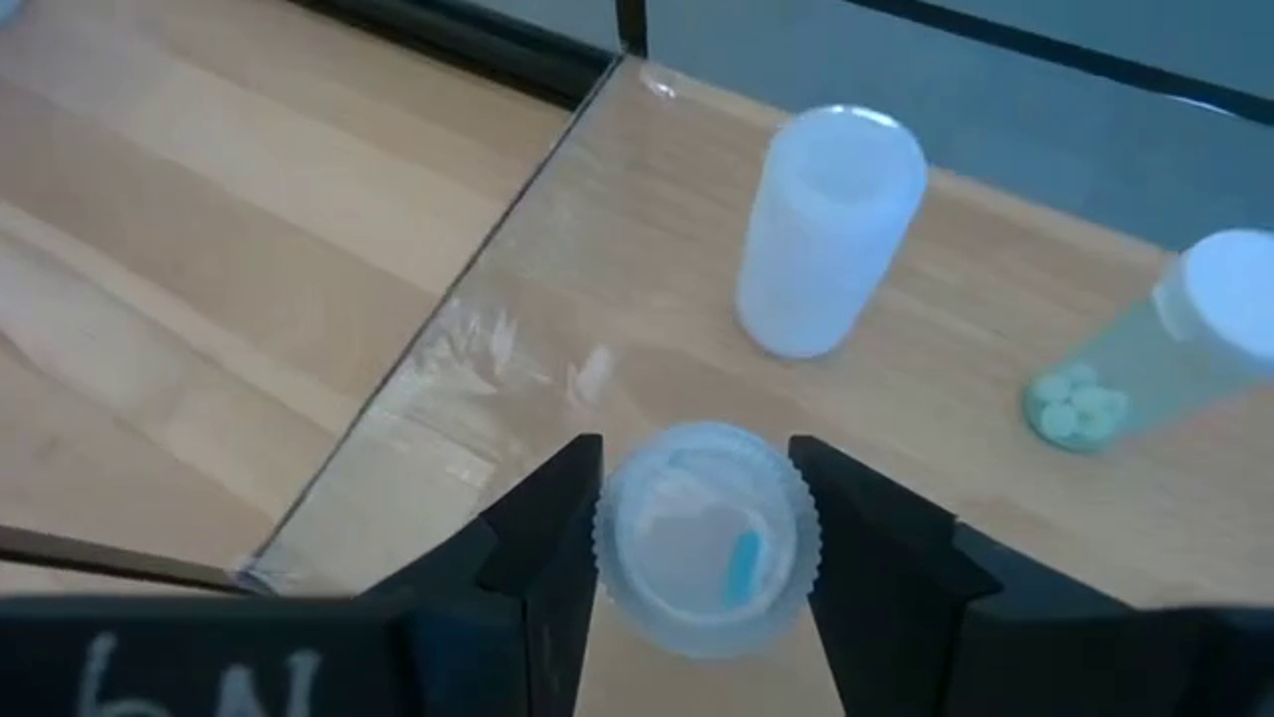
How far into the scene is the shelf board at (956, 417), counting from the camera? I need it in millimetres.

166 millimetres.

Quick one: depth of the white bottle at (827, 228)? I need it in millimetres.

130 millimetres.

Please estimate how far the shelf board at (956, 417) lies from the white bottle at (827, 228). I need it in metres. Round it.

0.07 metres.

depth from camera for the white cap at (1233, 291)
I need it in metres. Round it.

0.11 metres.

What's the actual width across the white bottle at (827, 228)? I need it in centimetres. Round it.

3 centimetres.

